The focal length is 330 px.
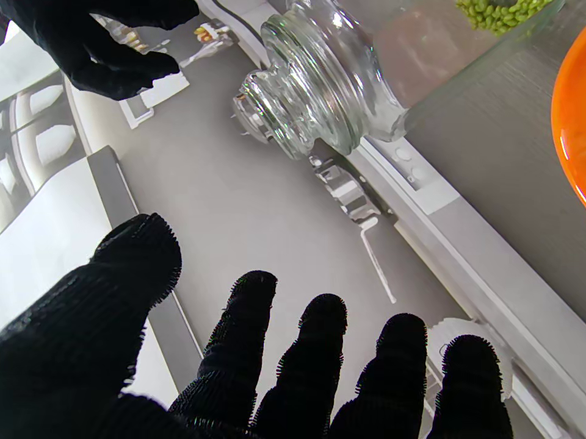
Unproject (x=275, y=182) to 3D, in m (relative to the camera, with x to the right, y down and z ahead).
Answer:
(-0.030, -0.060, 0.553)

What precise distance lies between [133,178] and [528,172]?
22.70 inches

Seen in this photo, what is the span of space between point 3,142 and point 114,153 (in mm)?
303

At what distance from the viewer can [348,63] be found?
0.185 meters

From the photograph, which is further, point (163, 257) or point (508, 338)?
point (508, 338)

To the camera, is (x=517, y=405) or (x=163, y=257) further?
(x=517, y=405)

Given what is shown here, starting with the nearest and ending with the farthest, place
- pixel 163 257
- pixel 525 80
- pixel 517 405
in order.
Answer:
pixel 163 257, pixel 525 80, pixel 517 405

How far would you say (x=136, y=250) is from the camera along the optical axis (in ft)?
0.228

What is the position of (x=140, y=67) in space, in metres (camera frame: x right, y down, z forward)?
(-0.120, -0.119, 0.261)

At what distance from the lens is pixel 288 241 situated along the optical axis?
0.503 m

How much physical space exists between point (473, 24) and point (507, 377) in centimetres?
38.8

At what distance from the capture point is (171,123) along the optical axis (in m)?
0.641

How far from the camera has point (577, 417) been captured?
37.2 centimetres

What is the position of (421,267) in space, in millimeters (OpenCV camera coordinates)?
(174, 66, 461)

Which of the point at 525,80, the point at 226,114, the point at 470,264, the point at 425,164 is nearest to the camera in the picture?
the point at 525,80

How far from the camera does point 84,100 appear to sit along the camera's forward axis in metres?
0.712

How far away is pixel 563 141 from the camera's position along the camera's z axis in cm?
18.2

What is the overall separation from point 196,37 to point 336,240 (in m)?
0.583

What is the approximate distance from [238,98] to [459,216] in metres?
0.440

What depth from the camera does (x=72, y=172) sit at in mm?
613

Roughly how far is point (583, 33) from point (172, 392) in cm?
51.0

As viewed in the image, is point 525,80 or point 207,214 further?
point 207,214

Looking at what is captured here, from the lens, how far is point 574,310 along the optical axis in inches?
16.16
